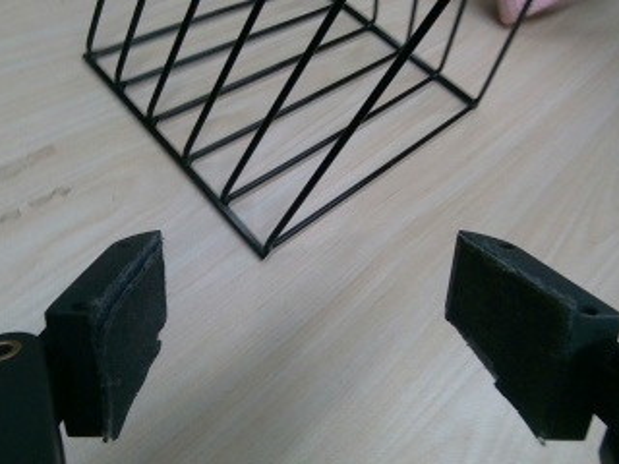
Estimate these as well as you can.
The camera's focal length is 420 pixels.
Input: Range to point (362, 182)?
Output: It's roughly 0.232 m from the lens.
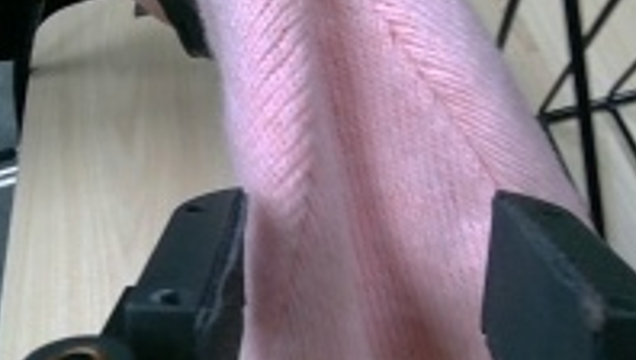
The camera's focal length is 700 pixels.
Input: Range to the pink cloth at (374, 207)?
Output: It's roughly 0.142 m from the lens.
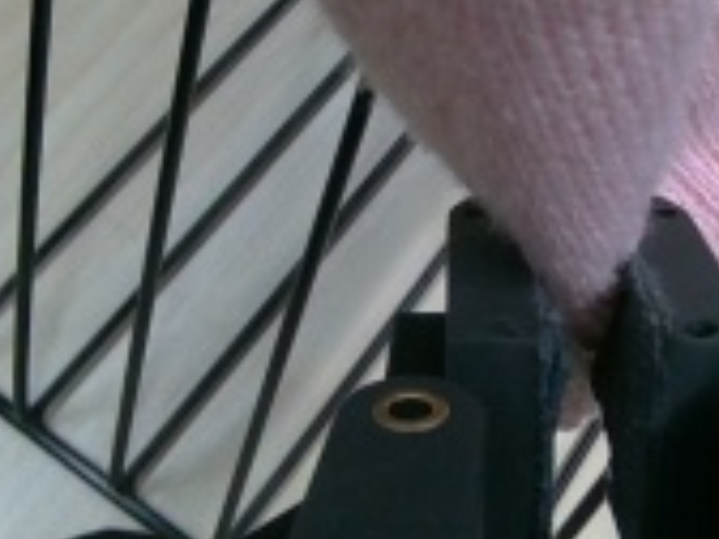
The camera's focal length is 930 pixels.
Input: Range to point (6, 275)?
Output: It's roughly 0.278 m from the lens.
